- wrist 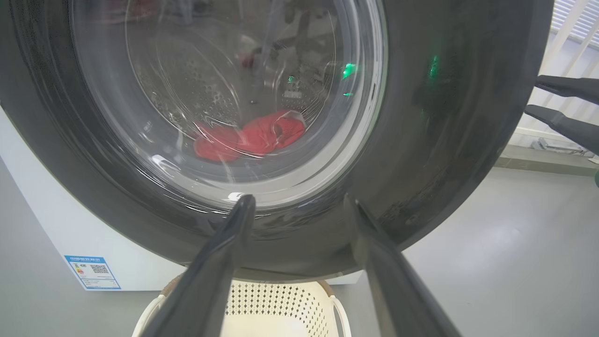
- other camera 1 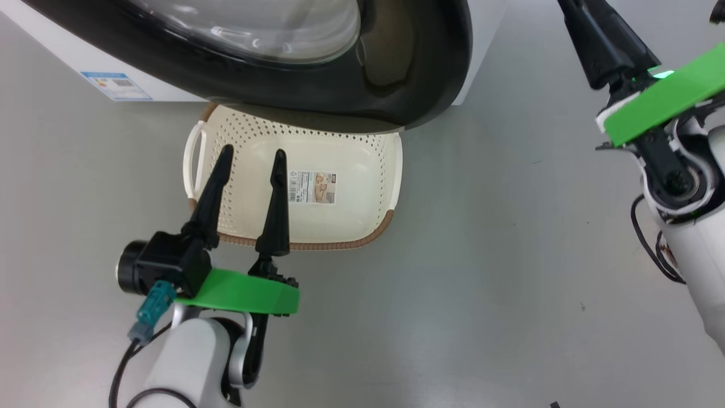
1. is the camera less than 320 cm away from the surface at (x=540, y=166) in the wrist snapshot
Yes
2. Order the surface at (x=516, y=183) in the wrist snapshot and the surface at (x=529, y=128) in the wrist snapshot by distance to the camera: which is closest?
surface at (x=516, y=183) in the wrist snapshot
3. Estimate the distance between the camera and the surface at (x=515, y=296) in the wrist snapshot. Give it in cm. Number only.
59.7
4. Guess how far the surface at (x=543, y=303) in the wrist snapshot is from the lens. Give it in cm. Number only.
58.7
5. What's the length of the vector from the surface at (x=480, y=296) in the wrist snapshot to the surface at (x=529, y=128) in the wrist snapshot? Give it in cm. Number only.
139.3
